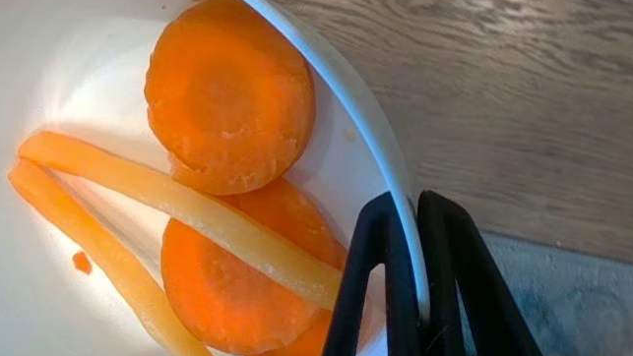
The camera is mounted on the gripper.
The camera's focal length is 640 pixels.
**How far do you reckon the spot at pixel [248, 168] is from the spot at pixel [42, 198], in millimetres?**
I get 53 millimetres.

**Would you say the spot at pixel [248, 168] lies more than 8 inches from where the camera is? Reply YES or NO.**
NO.

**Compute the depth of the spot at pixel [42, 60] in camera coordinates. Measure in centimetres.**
I'd estimate 14.9 centimetres.

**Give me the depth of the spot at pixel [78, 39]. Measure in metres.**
Around 0.148 metres.

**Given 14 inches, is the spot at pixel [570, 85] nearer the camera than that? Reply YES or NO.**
NO.

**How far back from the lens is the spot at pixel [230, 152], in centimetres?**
Around 13.6 centimetres.

